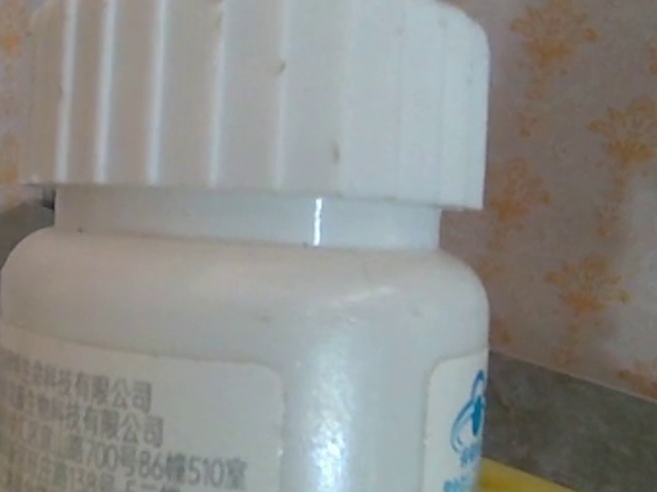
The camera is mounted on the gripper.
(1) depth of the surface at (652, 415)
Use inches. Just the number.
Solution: 21.1
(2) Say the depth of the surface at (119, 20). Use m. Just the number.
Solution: 0.053
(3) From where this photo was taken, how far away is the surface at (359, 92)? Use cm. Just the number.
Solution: 5.4
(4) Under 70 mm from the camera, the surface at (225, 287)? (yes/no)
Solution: yes
